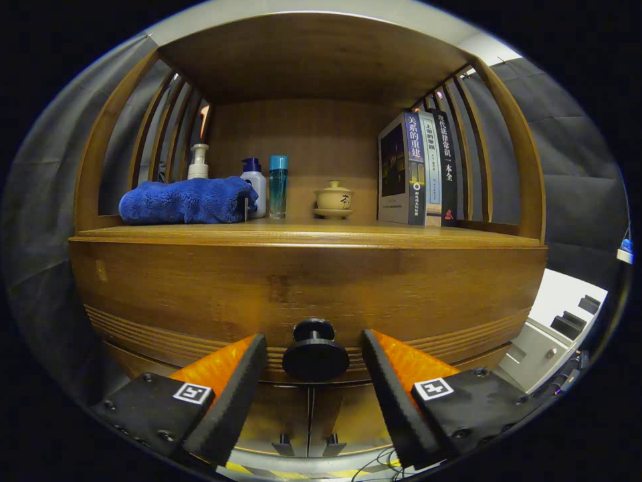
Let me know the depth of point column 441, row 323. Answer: 163 mm
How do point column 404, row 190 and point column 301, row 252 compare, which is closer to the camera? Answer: Point column 301, row 252
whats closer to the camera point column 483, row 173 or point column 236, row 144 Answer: Point column 483, row 173
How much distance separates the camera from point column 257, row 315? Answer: 149 mm
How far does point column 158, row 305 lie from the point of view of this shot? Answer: 143 mm
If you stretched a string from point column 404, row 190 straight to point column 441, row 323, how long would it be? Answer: 270 mm
